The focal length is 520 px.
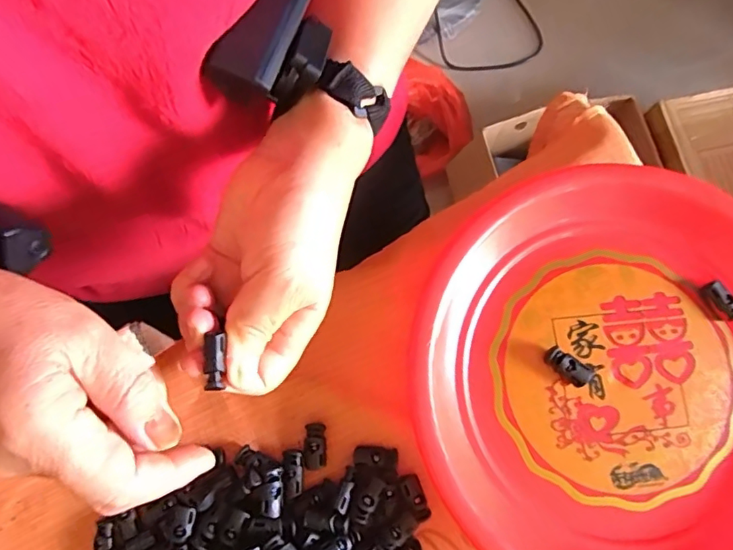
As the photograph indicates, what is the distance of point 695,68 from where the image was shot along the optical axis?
1.075m

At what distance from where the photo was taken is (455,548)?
32.5 cm

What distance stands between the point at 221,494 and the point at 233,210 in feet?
0.562

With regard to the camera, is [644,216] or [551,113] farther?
[551,113]

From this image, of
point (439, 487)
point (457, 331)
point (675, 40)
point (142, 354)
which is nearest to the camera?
point (142, 354)

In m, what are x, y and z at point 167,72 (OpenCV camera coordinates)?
(-0.090, -0.092, 0.238)

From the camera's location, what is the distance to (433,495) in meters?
0.327

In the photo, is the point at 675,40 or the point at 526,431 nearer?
the point at 526,431

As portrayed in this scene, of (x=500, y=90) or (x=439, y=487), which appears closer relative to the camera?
(x=439, y=487)

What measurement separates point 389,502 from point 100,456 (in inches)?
7.00

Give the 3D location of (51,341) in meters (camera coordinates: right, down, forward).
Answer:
(-0.125, 0.027, 0.208)

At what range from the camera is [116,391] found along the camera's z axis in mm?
220

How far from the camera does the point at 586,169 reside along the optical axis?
0.327m

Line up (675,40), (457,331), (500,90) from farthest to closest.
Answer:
(500,90) > (675,40) > (457,331)

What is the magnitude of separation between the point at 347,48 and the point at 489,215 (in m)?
0.127

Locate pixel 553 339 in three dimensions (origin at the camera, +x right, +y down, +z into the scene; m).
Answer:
(0.117, 0.041, 0.330)

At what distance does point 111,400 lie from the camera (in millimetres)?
219

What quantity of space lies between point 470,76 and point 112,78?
1131 mm

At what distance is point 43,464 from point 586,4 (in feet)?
4.375

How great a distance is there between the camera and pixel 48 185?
0.928 ft

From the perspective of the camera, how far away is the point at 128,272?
0.356m

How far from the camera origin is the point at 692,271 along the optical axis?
34.5cm

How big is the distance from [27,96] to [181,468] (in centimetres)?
17.3
